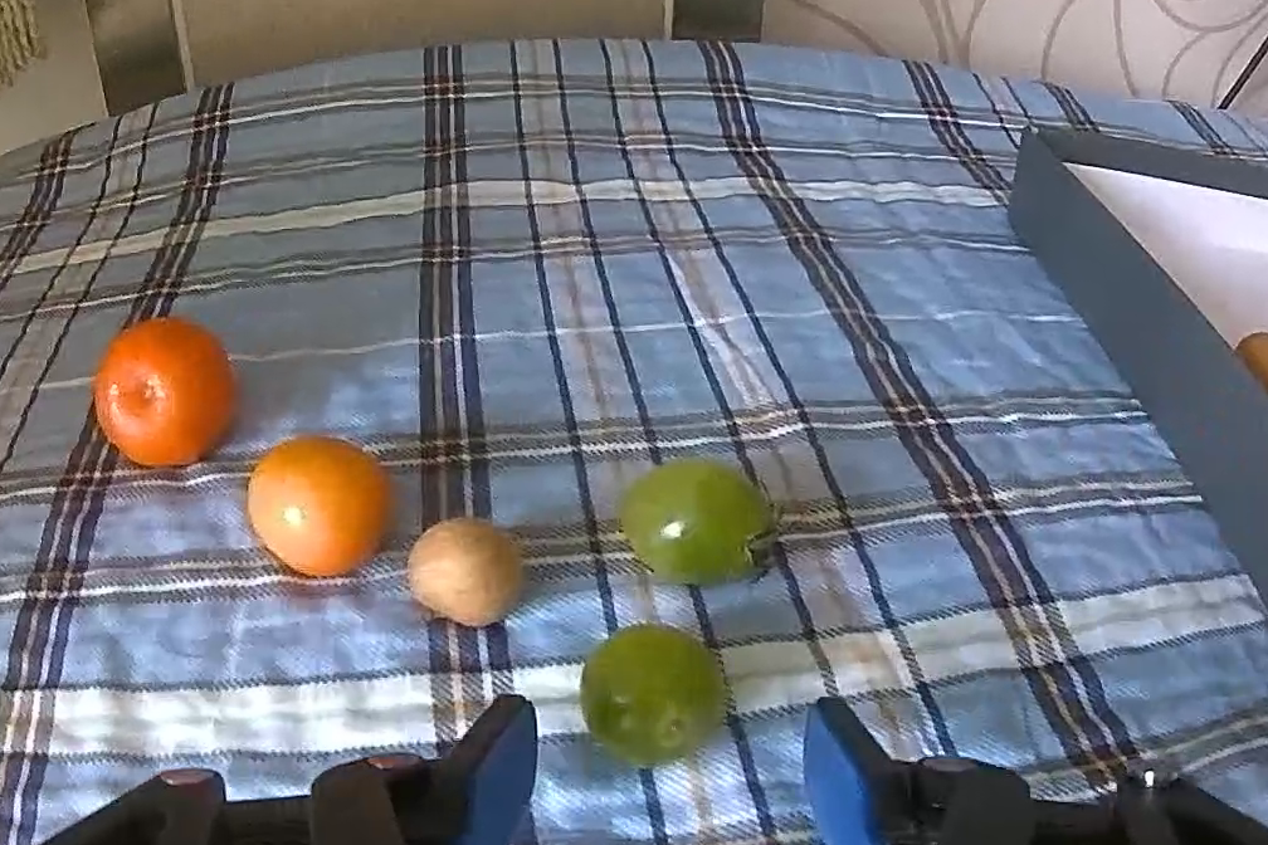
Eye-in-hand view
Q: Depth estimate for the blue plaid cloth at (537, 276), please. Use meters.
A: 0.295 metres.
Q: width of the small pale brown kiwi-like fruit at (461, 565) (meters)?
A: 0.024 metres.
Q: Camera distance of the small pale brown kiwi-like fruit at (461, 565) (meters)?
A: 0.187 metres.
